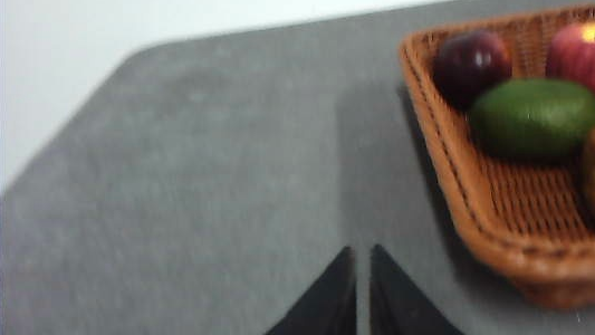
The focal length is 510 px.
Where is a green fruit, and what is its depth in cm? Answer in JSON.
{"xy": [537, 117], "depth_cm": 31.2}
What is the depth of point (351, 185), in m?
0.362
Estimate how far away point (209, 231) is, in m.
0.339
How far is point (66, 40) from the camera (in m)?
0.698
